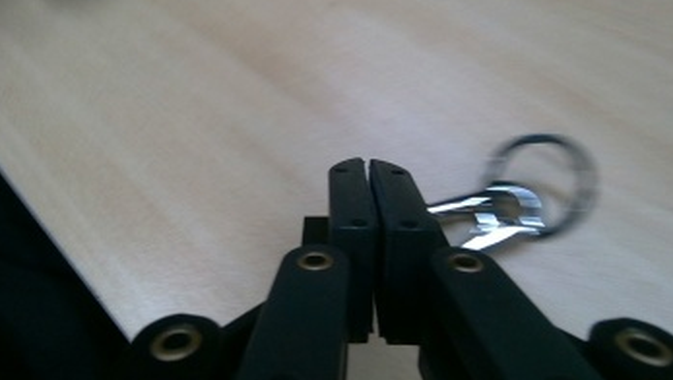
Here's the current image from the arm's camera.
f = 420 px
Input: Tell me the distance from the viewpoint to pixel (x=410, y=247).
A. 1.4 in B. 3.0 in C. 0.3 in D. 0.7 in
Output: B
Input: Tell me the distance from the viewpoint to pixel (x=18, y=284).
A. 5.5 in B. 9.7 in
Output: A
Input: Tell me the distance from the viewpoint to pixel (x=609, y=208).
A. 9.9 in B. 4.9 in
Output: B
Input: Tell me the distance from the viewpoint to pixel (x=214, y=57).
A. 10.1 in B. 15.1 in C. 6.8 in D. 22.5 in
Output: C
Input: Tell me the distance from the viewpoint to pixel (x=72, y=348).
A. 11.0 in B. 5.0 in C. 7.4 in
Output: B
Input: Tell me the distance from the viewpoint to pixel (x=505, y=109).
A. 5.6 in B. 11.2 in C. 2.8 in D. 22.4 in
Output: A
